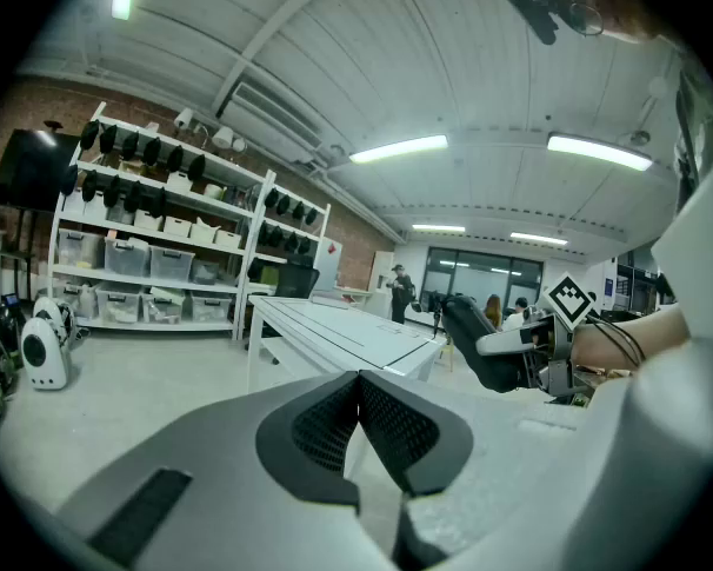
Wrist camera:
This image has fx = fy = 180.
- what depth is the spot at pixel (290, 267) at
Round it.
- 210 cm
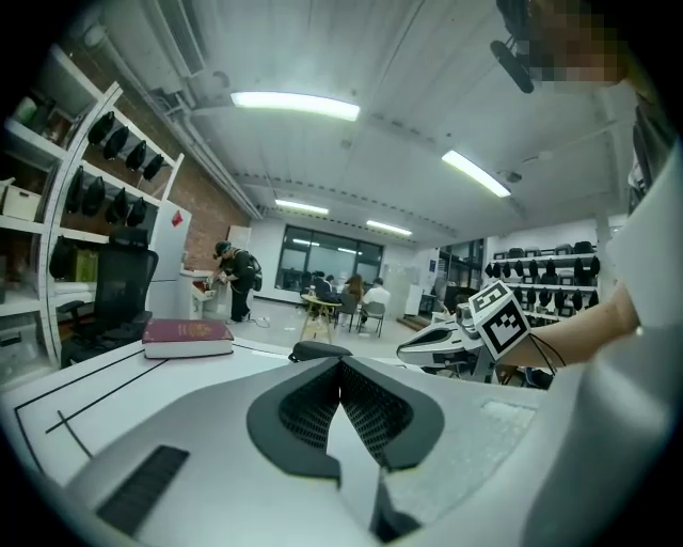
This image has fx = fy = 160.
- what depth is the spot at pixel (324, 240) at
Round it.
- 483 cm
